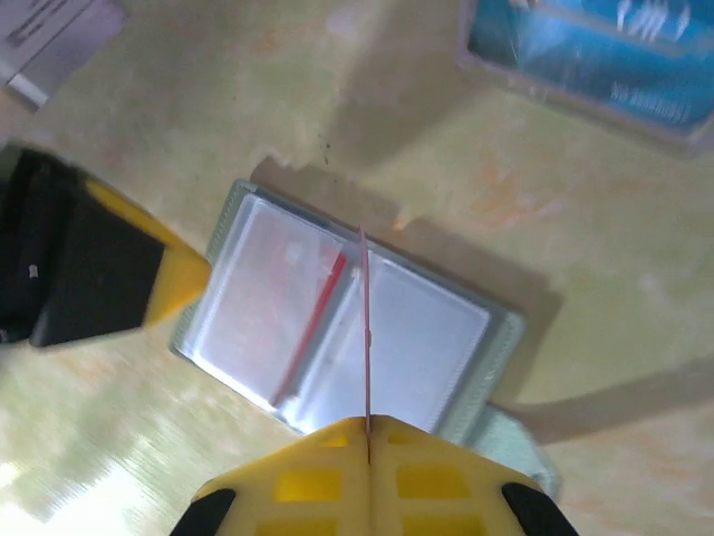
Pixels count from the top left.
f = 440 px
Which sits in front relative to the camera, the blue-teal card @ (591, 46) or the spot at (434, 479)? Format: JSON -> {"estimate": "spot at (434, 479)"}
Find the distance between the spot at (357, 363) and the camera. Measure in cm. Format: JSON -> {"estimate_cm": 20.4}
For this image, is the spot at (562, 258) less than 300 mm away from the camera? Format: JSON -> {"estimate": true}
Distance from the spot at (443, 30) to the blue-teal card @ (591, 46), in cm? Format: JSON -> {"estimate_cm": 6.7}
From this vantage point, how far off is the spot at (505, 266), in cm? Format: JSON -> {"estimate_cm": 19.0}
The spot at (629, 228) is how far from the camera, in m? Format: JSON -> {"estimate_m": 0.174}
